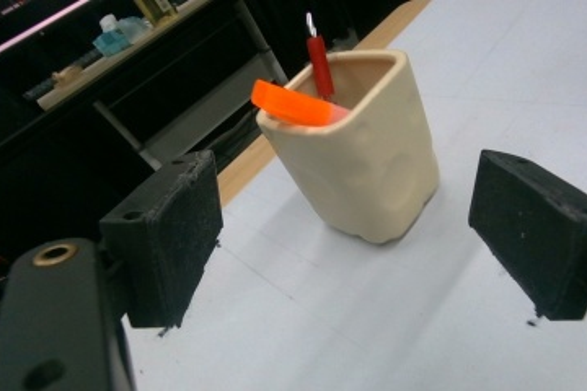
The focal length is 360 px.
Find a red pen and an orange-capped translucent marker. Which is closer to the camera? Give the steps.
Red pen: at (313, 44), depth ≈ 23.8 cm
Orange-capped translucent marker: at (295, 108), depth ≈ 19.1 cm
Compare the depths: 19.1 < 23.8
Answer: orange-capped translucent marker
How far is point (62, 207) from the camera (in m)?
1.39
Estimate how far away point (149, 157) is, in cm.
148.3
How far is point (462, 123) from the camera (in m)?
0.31
